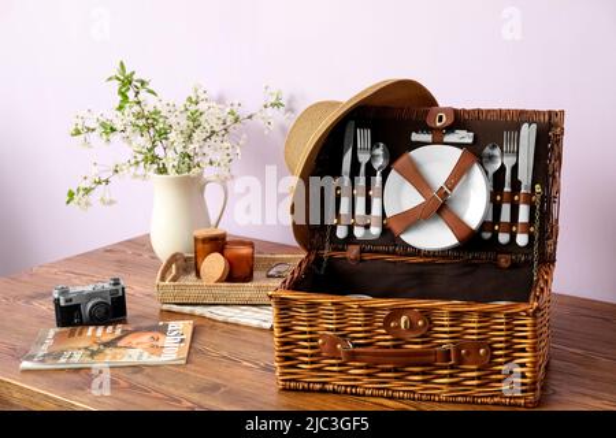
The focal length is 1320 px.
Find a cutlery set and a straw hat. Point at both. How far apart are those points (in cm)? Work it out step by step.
Cutlery set: pixel (489, 162), depth ≈ 220.4 cm
Straw hat: pixel (336, 112), depth ≈ 214.4 cm
Gap in the image plane ≈ 26.9 cm
Depth gap = 220.4 − 214.4 = 6.0 cm
Distance = √(gap in the image plane² + depth gap²) = √(26.9² + 6.0²) = 27.6 cm
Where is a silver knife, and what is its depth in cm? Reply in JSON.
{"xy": [526, 177], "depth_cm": 217.5}
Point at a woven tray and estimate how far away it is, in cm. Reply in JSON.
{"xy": [216, 293], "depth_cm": 233.6}
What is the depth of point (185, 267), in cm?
248.0
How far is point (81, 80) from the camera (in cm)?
301.2
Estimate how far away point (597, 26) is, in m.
2.31
